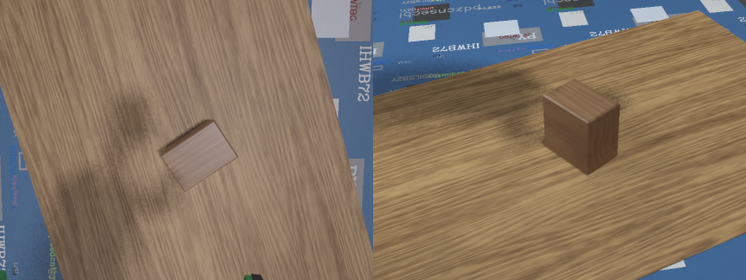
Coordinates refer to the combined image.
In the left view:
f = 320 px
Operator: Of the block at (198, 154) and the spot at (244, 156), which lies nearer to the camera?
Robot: the block at (198, 154)
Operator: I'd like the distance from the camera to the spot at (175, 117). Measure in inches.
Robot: ~13.8 inches
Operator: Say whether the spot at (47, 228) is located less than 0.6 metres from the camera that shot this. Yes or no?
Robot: yes
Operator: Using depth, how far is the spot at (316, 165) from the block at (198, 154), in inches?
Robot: ~5.7 inches
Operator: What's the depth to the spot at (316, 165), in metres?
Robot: ~0.352 metres
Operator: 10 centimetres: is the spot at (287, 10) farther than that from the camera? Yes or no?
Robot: yes
